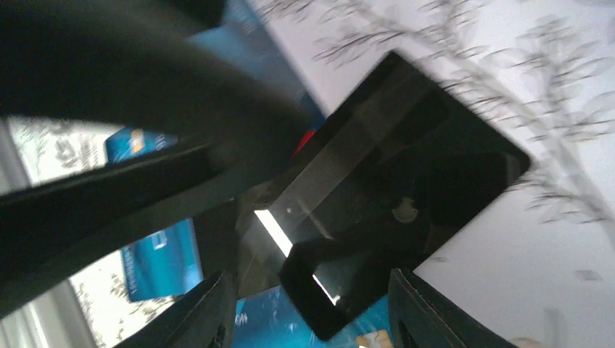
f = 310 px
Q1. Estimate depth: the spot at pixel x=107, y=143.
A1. 16.3 centimetres

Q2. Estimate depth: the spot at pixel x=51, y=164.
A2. 18.9 centimetres

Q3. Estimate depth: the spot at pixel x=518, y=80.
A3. 8.2 centimetres

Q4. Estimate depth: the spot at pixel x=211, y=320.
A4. 7.5 centimetres

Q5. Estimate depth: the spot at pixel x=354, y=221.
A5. 10.2 centimetres

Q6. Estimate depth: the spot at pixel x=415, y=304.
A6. 7.4 centimetres

